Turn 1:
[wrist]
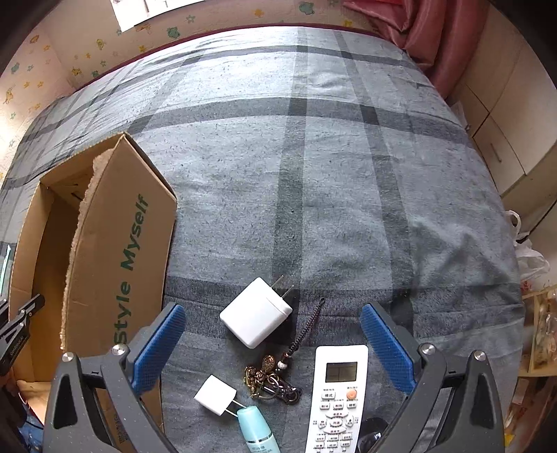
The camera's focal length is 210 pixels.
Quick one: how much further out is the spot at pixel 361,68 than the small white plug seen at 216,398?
19.9 centimeters farther.
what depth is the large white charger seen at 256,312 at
Looks like 16.9 centimeters.
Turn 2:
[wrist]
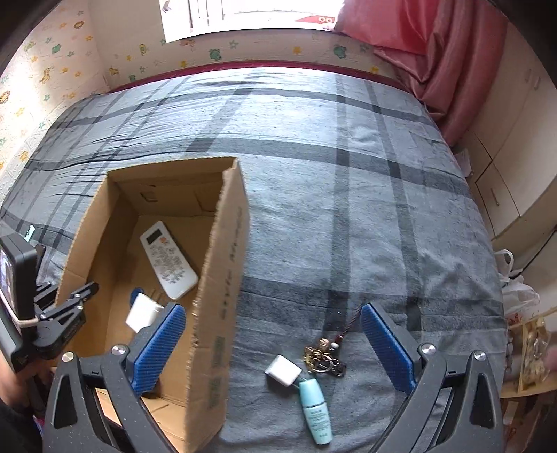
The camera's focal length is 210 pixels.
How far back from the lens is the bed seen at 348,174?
It's 37.3 centimeters away.
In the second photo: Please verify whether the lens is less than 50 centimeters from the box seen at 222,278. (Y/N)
Y
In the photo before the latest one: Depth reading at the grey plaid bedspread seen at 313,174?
I'd estimate 23.6 centimeters.
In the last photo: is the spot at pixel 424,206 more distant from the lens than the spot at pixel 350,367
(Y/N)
Y
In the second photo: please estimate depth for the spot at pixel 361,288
The camera is 26.5 centimeters from the spot at pixel 361,288.
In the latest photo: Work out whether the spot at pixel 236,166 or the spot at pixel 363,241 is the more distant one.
My answer is the spot at pixel 363,241.
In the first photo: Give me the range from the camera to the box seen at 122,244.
About 14.2 centimeters from the camera.
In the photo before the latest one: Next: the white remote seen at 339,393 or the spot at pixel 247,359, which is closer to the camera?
The white remote seen at 339,393, it seems.
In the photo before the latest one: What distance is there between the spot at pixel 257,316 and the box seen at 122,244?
Approximately 12.7 centimeters.
